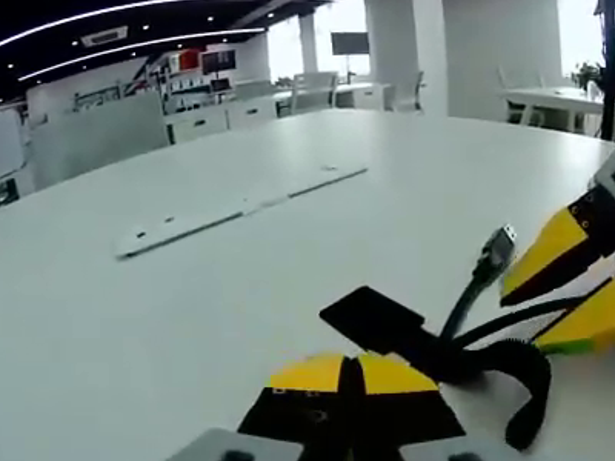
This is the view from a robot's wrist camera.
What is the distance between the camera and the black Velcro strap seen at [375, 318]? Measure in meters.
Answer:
0.160
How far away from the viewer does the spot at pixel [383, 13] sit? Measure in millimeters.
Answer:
3597
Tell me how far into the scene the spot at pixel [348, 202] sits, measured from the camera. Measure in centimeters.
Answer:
30.5
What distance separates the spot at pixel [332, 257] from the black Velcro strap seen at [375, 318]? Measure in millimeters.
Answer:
70
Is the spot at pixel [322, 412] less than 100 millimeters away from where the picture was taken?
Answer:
Yes.
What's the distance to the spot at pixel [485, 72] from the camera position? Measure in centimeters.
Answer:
402.4
